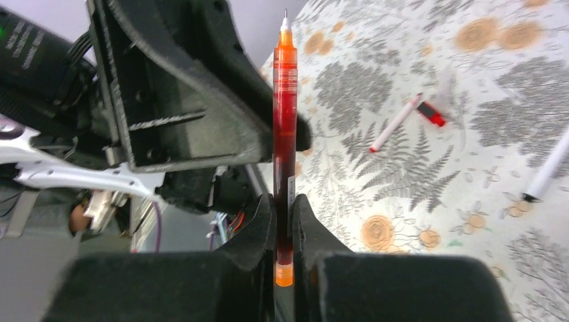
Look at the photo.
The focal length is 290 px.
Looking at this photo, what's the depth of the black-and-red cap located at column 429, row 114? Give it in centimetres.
30.5 cm
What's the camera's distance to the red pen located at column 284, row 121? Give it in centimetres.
11.6 cm
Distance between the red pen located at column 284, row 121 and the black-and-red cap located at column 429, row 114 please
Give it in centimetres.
24.5 cm
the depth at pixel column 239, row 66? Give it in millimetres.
151 mm
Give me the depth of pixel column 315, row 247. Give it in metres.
0.080 m
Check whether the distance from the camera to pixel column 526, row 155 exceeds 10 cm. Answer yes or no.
yes
